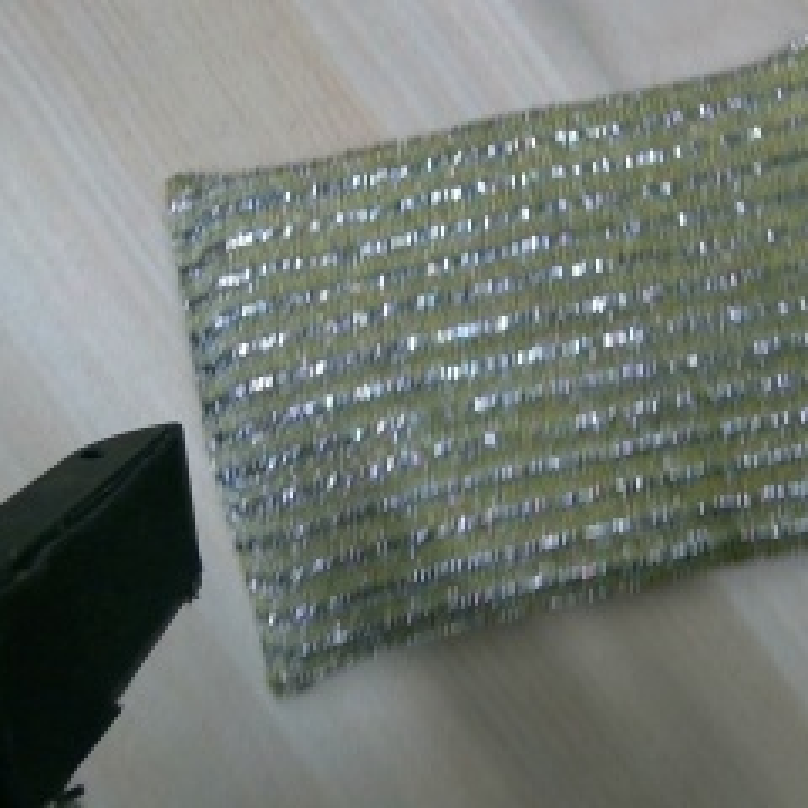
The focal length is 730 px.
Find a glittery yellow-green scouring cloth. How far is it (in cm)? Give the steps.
Pixel: (560, 328)
Opposite edges: (509, 116), (616, 592)
Span in pixels = √((616 - 509)² + (592 - 116)²) = 488 px
Actual span ≈ 9.4 cm
Distance = focal length · actual span / span in pixels = 730 · 9.4 / 488 = 14.1 cm
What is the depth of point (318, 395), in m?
0.138
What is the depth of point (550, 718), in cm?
13.6
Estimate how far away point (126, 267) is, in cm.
14.0
